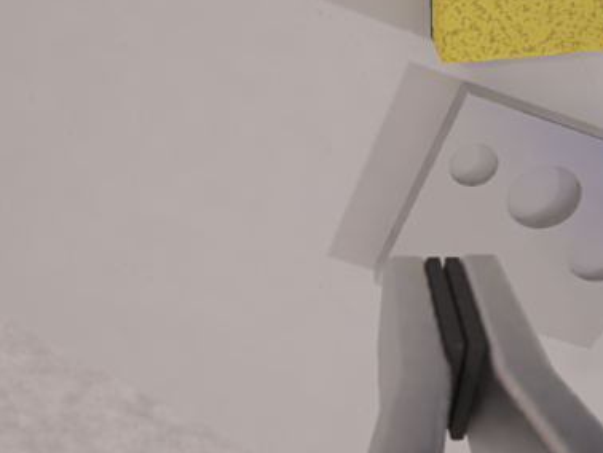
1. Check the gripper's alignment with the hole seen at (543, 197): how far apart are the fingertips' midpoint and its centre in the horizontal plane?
Approximately 8.9 cm.
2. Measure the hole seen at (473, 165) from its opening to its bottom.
Approximately 0.4 cm.
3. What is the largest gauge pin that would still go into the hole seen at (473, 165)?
Approximately 2.0 cm.
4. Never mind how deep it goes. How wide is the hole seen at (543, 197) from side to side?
Approximately 3.1 cm.
